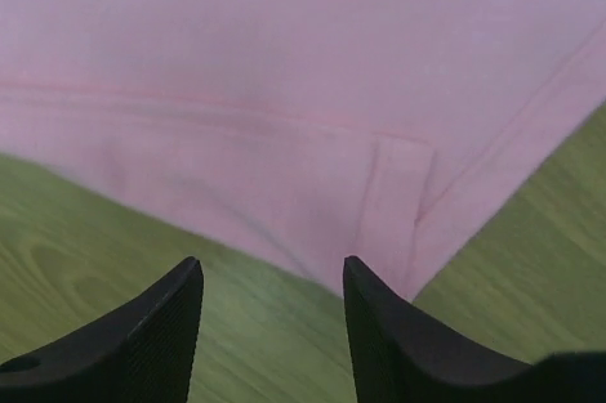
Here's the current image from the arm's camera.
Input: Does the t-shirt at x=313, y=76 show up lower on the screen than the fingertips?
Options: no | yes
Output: no
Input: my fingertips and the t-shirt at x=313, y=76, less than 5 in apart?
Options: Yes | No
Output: Yes
